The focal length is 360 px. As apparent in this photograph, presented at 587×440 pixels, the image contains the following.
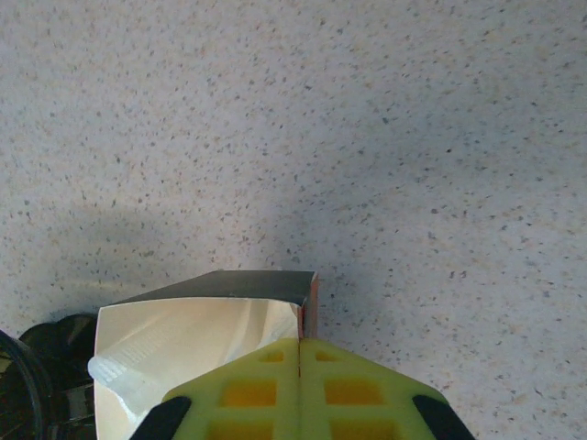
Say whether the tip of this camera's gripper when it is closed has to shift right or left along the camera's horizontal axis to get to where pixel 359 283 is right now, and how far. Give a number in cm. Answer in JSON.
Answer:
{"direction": "right", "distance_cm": 3.9}

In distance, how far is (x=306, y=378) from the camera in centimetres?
6.9

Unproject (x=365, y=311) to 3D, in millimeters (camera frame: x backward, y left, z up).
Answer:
(-218, -43, -53)

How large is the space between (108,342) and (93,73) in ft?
0.833

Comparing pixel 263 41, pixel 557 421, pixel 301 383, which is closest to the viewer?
pixel 301 383

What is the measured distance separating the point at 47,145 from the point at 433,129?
0.920ft

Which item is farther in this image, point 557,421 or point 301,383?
point 557,421

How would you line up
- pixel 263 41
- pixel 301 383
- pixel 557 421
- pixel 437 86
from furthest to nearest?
pixel 263 41
pixel 437 86
pixel 557 421
pixel 301 383

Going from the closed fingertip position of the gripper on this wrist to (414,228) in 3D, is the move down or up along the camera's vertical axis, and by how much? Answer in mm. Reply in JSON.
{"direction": "up", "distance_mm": 32}

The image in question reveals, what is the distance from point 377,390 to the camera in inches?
2.65

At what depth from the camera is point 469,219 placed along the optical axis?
0.711 ft

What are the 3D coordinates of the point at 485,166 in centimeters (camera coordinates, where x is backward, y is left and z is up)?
(-22.0, -11.8, 3.5)

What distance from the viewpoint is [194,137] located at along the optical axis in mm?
253

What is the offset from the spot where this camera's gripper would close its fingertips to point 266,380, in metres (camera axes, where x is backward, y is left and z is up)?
(0.023, 0.007, 0.004)

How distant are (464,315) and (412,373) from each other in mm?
46

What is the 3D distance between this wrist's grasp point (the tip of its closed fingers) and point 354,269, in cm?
13.4

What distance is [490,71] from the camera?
0.750 feet

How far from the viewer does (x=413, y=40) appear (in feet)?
0.786

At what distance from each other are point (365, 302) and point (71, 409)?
159mm

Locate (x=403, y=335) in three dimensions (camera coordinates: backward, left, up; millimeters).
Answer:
(-212, -64, -67)

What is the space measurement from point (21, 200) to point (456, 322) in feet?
1.032

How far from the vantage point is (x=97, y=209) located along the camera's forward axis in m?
0.256

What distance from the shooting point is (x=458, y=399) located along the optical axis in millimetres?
203

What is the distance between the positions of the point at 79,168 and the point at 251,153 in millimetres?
132

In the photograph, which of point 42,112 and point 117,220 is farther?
point 42,112

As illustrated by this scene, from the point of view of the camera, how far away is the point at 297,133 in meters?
0.242
